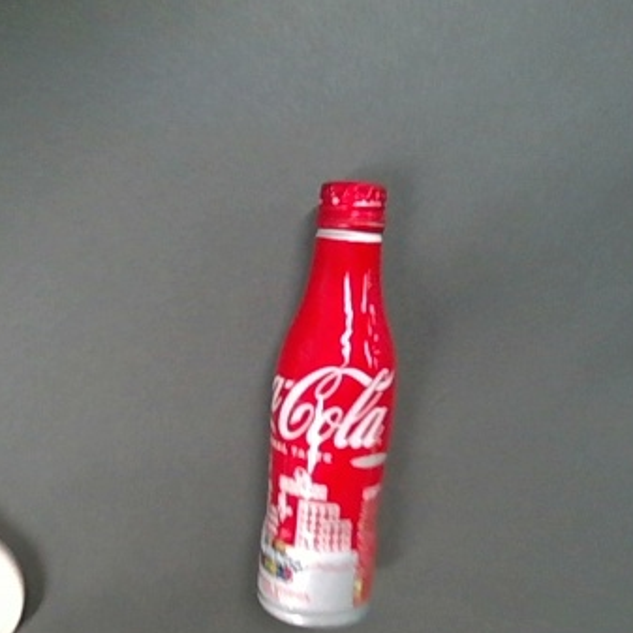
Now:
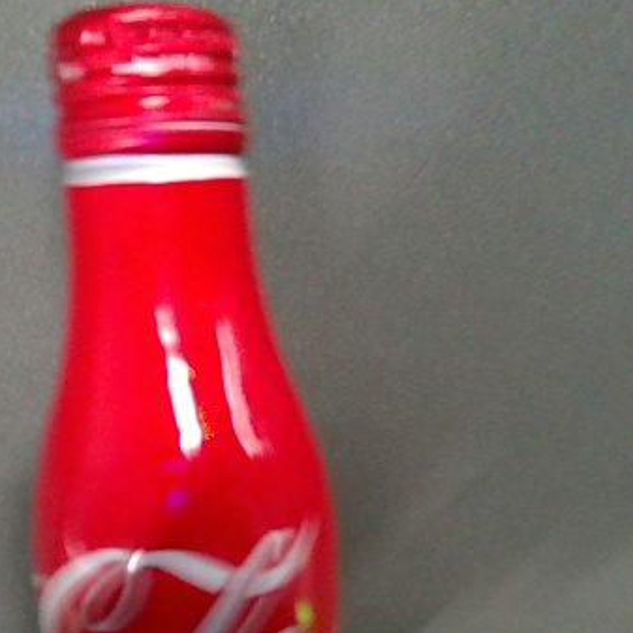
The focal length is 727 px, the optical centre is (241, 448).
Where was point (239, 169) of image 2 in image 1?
[380, 239]
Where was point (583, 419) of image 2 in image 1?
[511, 369]
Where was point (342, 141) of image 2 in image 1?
[418, 233]
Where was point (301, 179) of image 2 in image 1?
[399, 245]
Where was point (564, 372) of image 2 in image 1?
[504, 345]
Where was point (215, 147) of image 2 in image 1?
[373, 231]
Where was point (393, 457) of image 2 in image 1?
[420, 370]
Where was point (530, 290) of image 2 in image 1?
[492, 306]
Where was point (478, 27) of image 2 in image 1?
[481, 195]
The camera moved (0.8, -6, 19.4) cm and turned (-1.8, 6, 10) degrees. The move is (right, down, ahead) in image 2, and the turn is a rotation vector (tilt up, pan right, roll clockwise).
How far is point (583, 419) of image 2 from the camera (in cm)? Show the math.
In image 1: (511, 369)
Lens distortion: small
Without the rotation = (511, 369) rotated by (1.8, -6, -10) degrees = (410, 311)
Disparity in x = 410 − 583 = -173 px
Pixels from centre = 410 − 241 = 169 px
Depth = (focal length × move right − pixels from centre × move ahead) / disparity = (727 × 0.8 − 169 × 19.4) / (-173) = (581.6 − 3278.6) / (-173) = -2697 / (-173) = 15.6 cm
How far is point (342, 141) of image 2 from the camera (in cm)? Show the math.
In image 1: (418, 233)
Lens distortion: small
Without the rotation = (418, 233) rotated by (1.8, -6, -10) degrees = (299, 191)
Disparity in y = 191 − 141 = 50 px
Pixels from centre = 191 − 448 = -257 px
Depth = (focal length × move down − pixels from centre × move ahead) / disparity = (727 × (-6) − (-257) × 19.4) / 50 = (-4362 − (-4985.8)) / 50 = 623.8 / 50 = 12.5 cm
